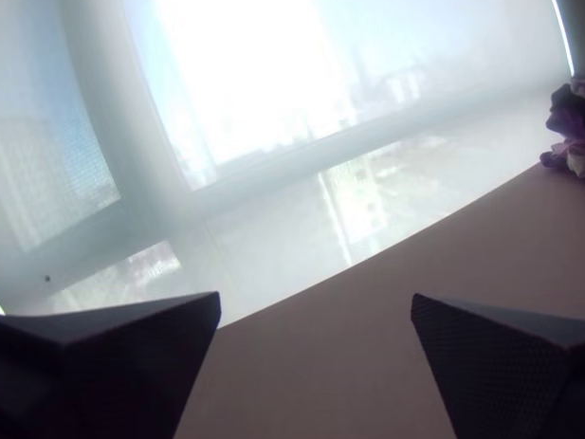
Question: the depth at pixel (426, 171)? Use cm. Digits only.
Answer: 70.9

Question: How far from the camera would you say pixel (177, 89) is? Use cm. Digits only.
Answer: 55.1

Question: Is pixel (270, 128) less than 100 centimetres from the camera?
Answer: Yes.

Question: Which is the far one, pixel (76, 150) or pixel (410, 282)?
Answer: pixel (76, 150)

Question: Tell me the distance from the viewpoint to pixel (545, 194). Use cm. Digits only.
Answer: 49.7

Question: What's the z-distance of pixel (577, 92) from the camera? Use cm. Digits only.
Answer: 40.0

